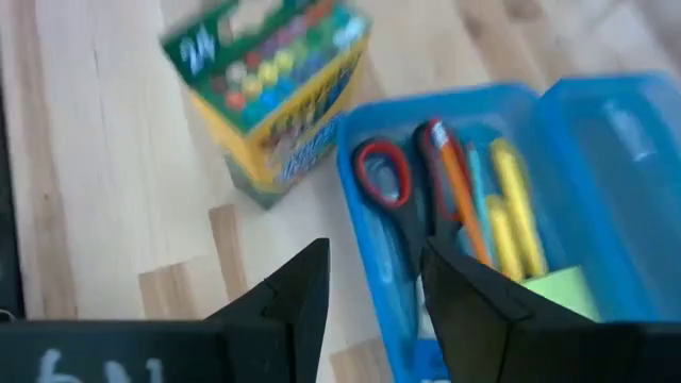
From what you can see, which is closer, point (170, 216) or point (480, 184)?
point (170, 216)

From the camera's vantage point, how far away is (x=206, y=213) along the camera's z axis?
0.661 ft

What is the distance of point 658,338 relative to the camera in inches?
1.37

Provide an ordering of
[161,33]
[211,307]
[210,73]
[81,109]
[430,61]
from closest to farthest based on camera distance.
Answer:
[210,73]
[211,307]
[81,109]
[161,33]
[430,61]

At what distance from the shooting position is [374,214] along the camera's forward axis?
21.5 cm

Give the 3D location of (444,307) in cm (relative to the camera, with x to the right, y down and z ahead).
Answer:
(2.5, 2.8, 8.6)

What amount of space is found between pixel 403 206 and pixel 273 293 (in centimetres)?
15.2

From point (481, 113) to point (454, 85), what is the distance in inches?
1.38

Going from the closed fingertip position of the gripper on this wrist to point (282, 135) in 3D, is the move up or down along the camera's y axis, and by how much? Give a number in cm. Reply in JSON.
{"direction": "up", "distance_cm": 4.3}

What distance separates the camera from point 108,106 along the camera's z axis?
0.212 m

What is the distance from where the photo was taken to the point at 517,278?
206 millimetres

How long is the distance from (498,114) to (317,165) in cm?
13.3

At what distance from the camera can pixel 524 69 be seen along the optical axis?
279mm

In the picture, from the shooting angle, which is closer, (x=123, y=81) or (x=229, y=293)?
(x=229, y=293)

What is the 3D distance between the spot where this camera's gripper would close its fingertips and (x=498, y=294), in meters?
0.046

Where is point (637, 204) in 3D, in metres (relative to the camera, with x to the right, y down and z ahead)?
(0.218, 0.007, 0.254)

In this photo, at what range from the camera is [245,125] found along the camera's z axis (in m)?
0.121

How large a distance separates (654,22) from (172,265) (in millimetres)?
452

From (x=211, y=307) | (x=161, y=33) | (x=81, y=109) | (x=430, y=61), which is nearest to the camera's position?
(x=211, y=307)

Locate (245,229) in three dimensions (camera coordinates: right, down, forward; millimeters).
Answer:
(-56, 20, 202)

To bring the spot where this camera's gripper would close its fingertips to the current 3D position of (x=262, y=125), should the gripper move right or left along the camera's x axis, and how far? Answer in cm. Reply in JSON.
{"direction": "left", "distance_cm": 3.9}

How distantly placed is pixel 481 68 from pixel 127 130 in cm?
25.5

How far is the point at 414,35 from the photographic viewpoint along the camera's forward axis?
27.0 cm

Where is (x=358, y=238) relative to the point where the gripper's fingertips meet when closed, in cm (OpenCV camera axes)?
(-0.1, 0.7, 9.1)

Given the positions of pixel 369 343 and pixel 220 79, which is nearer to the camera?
pixel 220 79

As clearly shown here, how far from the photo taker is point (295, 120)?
0.141 meters

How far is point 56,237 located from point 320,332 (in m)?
0.178
